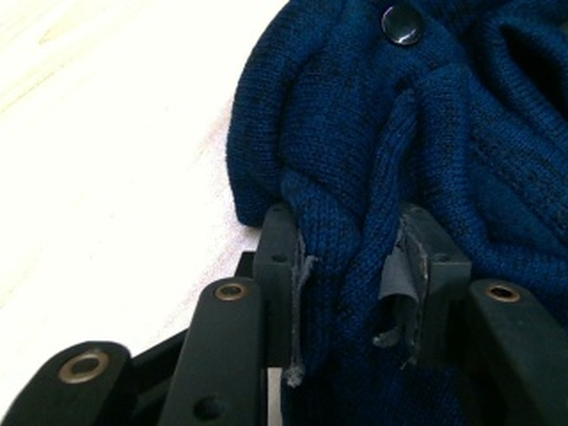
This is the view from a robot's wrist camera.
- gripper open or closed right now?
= Partly open, with fabric between the jaws
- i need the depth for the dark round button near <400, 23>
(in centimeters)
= 10.9
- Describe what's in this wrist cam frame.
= A dark blue knit garment with a shiny dark round button lies on a pale surface. A black gripper reaches in from the bottom, with a fold of the fabric between its jaws. The pads on the jaws look worn, with frayed grey material peeling off.
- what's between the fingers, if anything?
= A fold of dark blue knit fabric
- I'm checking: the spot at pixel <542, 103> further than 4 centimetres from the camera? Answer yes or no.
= yes
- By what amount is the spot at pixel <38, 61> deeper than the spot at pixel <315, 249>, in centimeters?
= 6.8
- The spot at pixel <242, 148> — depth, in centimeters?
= 9.6
